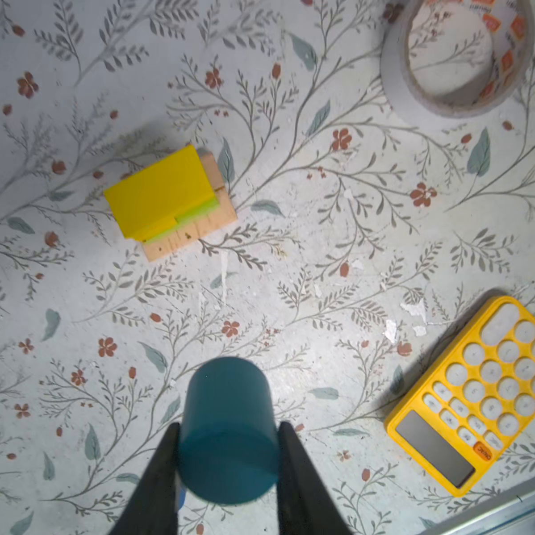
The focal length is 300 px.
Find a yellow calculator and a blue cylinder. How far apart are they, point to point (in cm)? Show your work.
Yellow calculator: pixel (500, 371), depth ≈ 23.5 cm
Blue cylinder: pixel (229, 441), depth ≈ 7.8 cm
Gap across the image ≈ 21.5 cm
Depth gap = 23.5 − 7.8 = 15.7 cm
Distance = √(gap across the image² + depth gap²) = √(21.5² + 15.7²) = 26.6 cm
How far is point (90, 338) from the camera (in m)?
0.253
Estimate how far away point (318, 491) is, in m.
0.067
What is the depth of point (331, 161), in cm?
23.4
